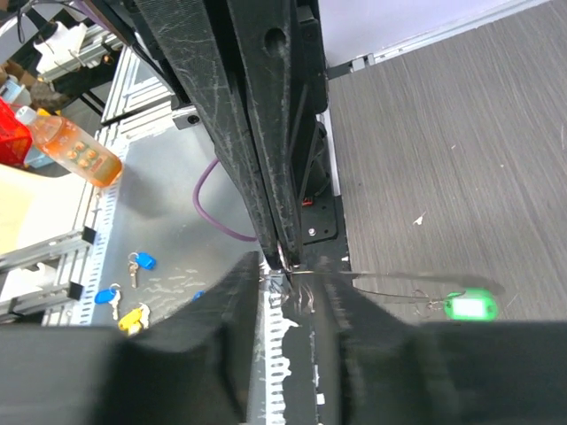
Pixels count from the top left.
What distance is the spot at (251, 249) from the camera at?

The spot at (251, 249) has a depth from the camera of 59.5 centimetres.

What distance is the spot at (63, 81) from the camera at?

The spot at (63, 81) has a depth from the camera of 133.4 centimetres.

What distance is the spot at (519, 401) from the camera at?

The spot at (519, 401) has a depth from the camera of 3.0 centimetres.

What distance is the spot at (461, 336) from the camera at?

The spot at (461, 336) has a depth from the camera of 3.3 centimetres.

